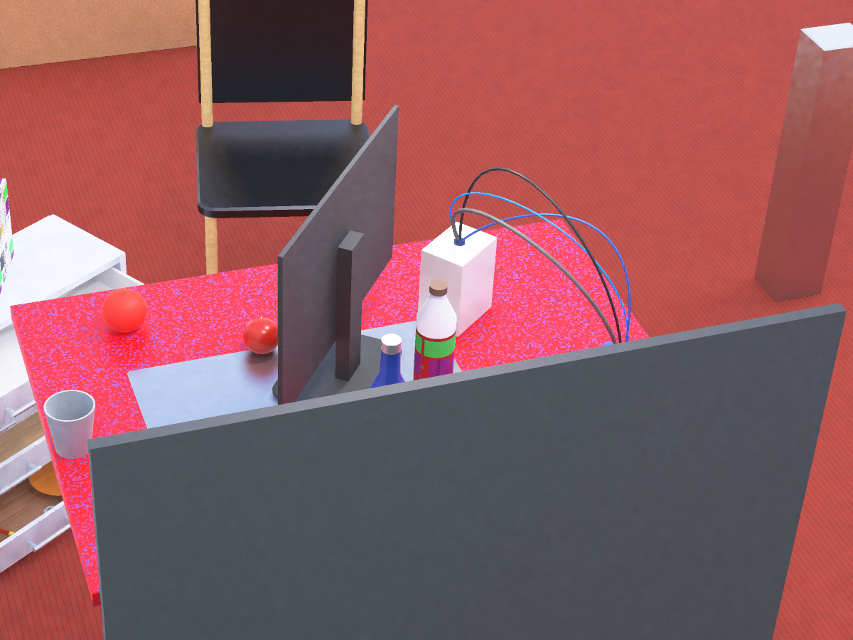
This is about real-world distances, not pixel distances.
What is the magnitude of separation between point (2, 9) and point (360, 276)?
9.800 ft

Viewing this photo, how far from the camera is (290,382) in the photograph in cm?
285.8

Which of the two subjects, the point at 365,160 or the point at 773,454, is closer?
the point at 773,454

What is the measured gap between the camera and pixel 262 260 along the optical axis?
4.893m

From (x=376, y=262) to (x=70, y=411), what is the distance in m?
0.604

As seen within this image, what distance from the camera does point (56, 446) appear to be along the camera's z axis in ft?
9.479

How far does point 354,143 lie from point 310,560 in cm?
214.7

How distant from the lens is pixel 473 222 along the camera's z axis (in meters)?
5.096

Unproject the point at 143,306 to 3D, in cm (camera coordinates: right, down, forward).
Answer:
(-49.7, -2.4, 315.6)

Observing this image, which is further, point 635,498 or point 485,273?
point 485,273

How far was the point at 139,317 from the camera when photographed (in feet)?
10.326

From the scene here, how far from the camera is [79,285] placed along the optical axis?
4.091 meters

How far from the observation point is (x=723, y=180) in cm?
535.0

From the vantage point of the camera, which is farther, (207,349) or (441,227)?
(441,227)

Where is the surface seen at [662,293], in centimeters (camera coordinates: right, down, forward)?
(63.8, -7.2, 485.5)

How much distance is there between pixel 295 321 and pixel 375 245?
0.371 metres

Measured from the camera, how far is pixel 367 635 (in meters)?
2.651
